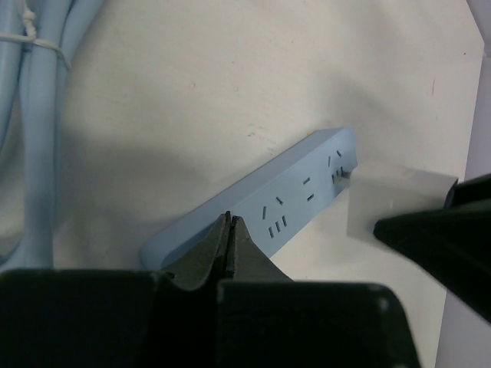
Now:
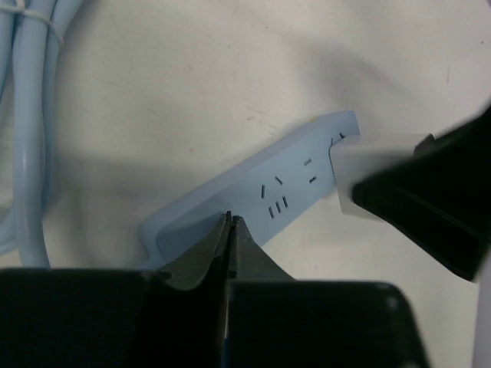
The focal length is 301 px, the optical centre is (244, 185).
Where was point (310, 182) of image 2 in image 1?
[308, 200]
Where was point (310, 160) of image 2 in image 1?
[309, 178]
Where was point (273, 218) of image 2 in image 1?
[272, 237]
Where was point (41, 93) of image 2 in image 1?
[49, 124]
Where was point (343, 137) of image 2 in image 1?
[340, 155]
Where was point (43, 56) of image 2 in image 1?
[52, 85]
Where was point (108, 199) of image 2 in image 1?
[111, 222]
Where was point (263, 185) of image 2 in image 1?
[265, 206]
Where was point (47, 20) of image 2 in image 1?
[56, 47]
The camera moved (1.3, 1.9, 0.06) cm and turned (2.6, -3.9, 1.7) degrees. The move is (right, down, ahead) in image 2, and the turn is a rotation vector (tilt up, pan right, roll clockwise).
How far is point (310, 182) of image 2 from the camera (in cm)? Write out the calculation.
Same point in image 1: (308, 200)
Lens distortion: small
Corrected for the turn = (308, 200) rotated by (-2.6, 3.9, -1.7) degrees = (331, 212)
Disparity in y = 212 - 182 = 30 px
Pixels from centre = 212 - 185 = 27 px
Depth = (focal length * move down - pixels from centre * move ahead) / disparity = (301 * 1.9 - 27 * 0.06) / 30 = (571.9 - 1.62) / 30 = 570.28 / 30 = 19.0 cm
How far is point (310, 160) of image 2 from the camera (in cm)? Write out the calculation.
Same point in image 1: (309, 178)
Lens distortion: small
Corrected for the turn = (309, 178) rotated by (-2.6, 3.9, -1.7) degrees = (331, 189)
Disparity in y = 189 - 160 = 29 px
Pixels from centre = 189 - 185 = 4 px
Depth = (focal length * move down - pixels from centre * move ahead) / disparity = (301 * 1.9 - 4 * 0.06) / 29 = (571.9 - 0.24) / 29 = 571.66 / 29 = 19.7 cm
